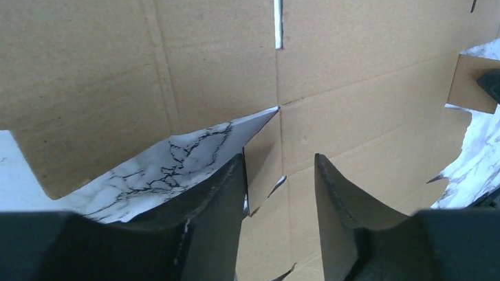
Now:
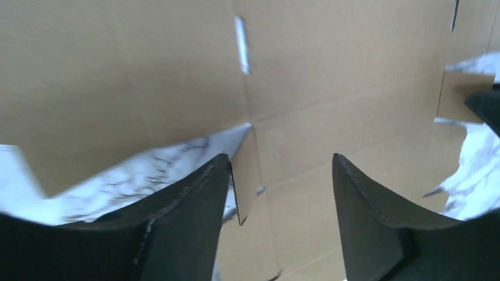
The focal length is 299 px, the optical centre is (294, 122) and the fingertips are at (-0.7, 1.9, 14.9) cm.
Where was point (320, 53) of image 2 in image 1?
[353, 28]
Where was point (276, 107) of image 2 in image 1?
[305, 88]
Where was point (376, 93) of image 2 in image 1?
[399, 74]
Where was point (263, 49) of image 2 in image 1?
[298, 20]
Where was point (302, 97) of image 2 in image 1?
[332, 78]
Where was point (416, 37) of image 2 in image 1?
[440, 16]
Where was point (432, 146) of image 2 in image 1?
[440, 133]
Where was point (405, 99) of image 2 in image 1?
[423, 82]
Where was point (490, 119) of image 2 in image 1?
out of view
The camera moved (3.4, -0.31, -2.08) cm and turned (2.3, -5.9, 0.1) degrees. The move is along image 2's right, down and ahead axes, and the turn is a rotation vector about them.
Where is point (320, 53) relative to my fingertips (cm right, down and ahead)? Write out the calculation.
Match in image 1: (353, 28)
Lens distortion: small
With the camera's turn undone = (353, 28) rotated by (-2.3, 5.9, -0.1) degrees = (385, 39)
Parallax in x = 385 - 320 = 65 px
Pixels from centre = 385 - 294 = 91 px
Depth = (focal length · move right - pixels from centre · move ahead) / parallax = (299 · 3.4 - 91 · (-2.08)) / 65 = (1016.6 - (-189.28)) / 65 = 1205.88 / 65 = 18.6 cm
Right of the camera = (x - centre x) · depth / focal length = (320 - 294) · 18.6 / 299 = 1.6 cm
Down from the camera = (y - centre y) · depth / focal length = (53 - 122) · 18.6 / 299 = -4.3 cm
From the fingertips = (right, down, depth) - fingertips = (1.6, -4.3, 18.6) - (-0.7, 1.9, 14.9) = (2.3, -6.2, 3.7) cm
Would closing now pinch that exact spot? no
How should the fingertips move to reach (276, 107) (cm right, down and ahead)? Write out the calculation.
Match in image 1: (305, 88)
Lens distortion: small
With the camera's turn undone = (305, 88) rotated by (-2.3, 5.9, -0.1) degrees = (336, 100)
Parallax in x = 336 - 276 = 60 px
Pixels from centre = 336 - 294 = 42 px
Depth = (focal length · move right - pixels from centre · move ahead) / parallax = (299 · 3.4 - 42 · (-2.08)) / 60 = (1016.6 - (-87.36)) / 60 = 1103.96 / 60 = 18.4 cm
Right of the camera = (x - centre x) · depth / focal length = (276 - 294) · 18.4 / 299 = -1.1 cm
Down from the camera = (y - centre y) · depth / focal length = (107 - 122) · 18.4 / 299 = -0.9 cm
From the fingertips = (right, down, depth) - fingertips = (-1.1, -0.9, 18.4) - (-0.7, 1.9, 14.9) = (-0.4, -2.8, 3.5) cm
Would closing now pinch that exact spot? no
